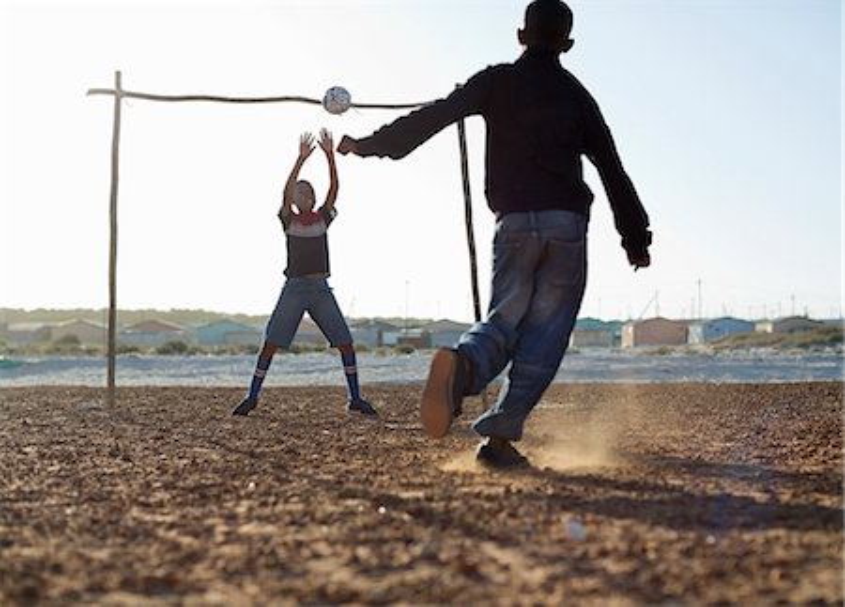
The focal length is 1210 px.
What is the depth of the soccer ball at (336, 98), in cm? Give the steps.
Opposite edges: (321, 100), (352, 100)
Actual size ≈ 23.4 cm
Size in pixels = 352 - 321 = 31 px
Depth = focal length * actual size / size in pixels = 1210 * 23.4 / 31 = 913.4 cm
